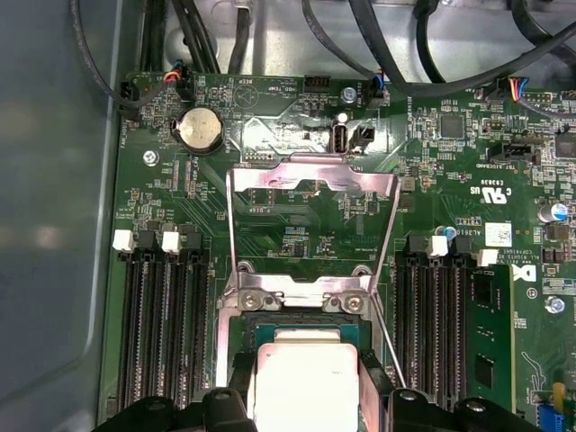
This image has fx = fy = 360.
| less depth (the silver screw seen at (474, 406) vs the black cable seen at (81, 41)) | the silver screw |
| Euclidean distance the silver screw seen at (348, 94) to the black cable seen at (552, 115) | 9 centimetres |
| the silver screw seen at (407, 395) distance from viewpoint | 11 centimetres |
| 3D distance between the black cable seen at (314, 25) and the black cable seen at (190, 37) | 9 centimetres |
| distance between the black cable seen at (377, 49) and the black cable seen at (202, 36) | 10 centimetres |
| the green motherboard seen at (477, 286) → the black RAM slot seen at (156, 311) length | 14 centimetres |
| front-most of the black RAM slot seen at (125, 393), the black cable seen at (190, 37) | the black RAM slot |
